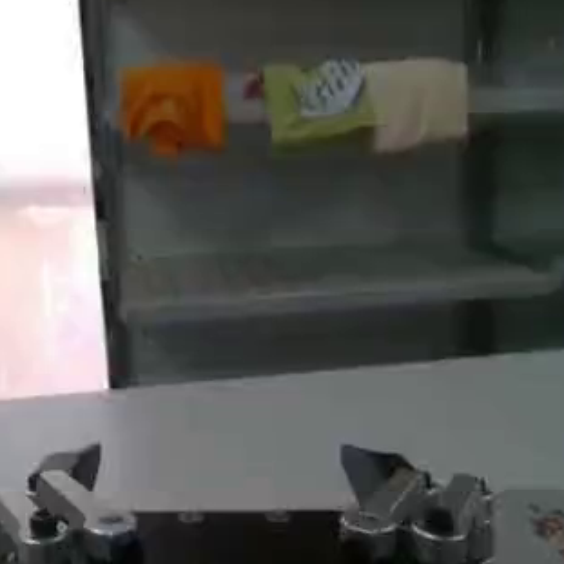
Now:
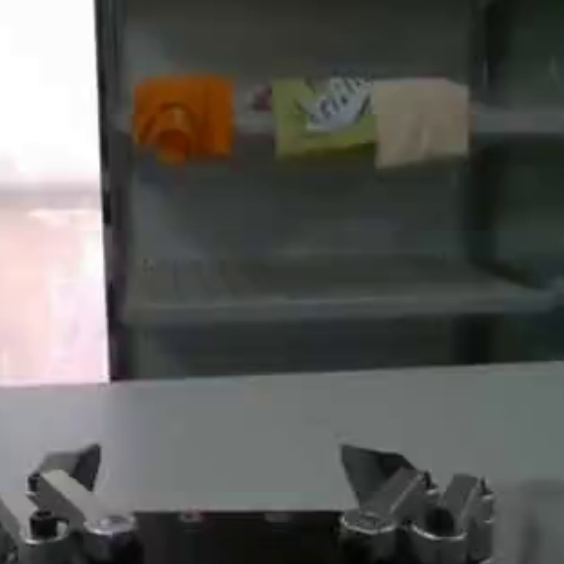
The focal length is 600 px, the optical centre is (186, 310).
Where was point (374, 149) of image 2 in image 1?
[372, 134]
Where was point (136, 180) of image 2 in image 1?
[129, 175]
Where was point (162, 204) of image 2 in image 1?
[155, 198]
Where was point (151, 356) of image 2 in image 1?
[150, 354]
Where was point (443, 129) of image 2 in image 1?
[441, 111]
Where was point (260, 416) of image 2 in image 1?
[272, 419]
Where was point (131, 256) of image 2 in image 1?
[125, 253]
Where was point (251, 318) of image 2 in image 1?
[252, 312]
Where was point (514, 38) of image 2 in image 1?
[509, 15]
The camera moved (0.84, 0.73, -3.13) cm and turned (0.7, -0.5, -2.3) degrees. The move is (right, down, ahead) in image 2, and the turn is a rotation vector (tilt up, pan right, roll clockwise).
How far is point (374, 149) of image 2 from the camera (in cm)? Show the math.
Same point in image 1: (372, 134)
Lens distortion: small
Without the rotation = (372, 134) rotated by (-0.7, 0.5, 2.3) degrees = (384, 149)
Shift in x = 384 - 374 = 10 px
Pixels from centre = 384 - 186 = 198 px
Depth = (focal length · move right - pixels from centre · move ahead) / shift = (600 · 0.84 - 198 · (-3.13)) / 10 = (504 - (-619.74)) / 10 = 1123.74 / 10 = 112.4 cm
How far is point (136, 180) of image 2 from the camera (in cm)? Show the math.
Same point in image 1: (129, 175)
Lens distortion: small
Without the rotation = (129, 175) rotated by (-0.7, 0.5, 2.3) degrees = (140, 181)
Shift in x = 140 - 136 = 4 px, too small to triangulate
Depth ≈ 148.7 cm
